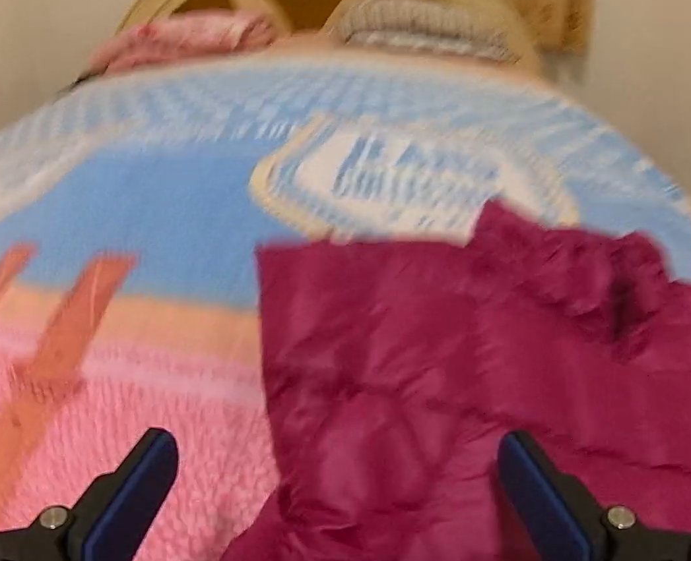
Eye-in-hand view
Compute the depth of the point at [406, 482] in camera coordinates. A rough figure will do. Somewhere near 14 cm.
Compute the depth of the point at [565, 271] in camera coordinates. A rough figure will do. Somewhere near 25 cm.
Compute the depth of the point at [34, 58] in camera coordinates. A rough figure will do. Somewhere near 136 cm.
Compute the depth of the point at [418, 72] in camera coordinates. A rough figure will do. Somewhere near 83 cm.
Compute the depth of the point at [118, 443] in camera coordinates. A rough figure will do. Somewhere near 16 cm.
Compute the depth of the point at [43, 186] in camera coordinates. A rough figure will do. Somewhere near 38 cm.
